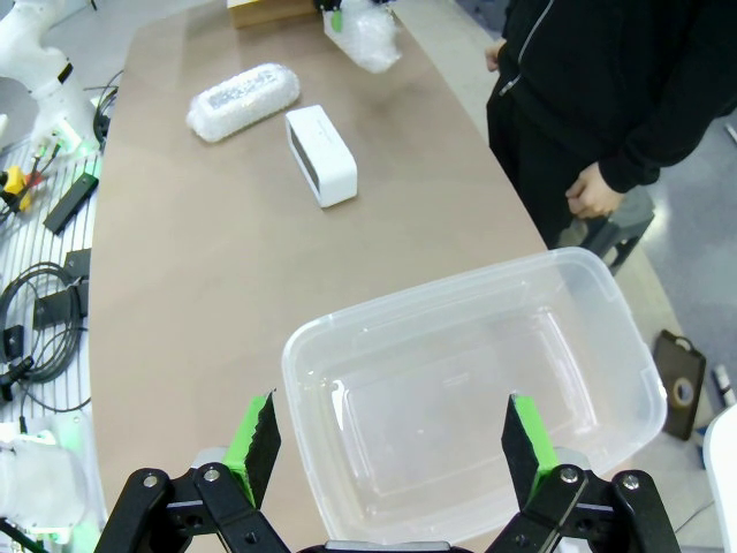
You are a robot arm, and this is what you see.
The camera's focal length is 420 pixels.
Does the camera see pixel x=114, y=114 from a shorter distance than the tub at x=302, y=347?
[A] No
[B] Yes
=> A
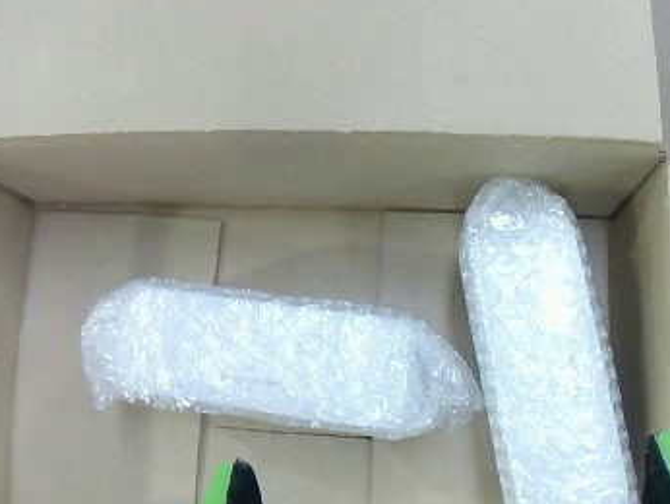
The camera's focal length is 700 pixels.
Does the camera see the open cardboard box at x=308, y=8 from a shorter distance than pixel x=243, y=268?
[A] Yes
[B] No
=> A
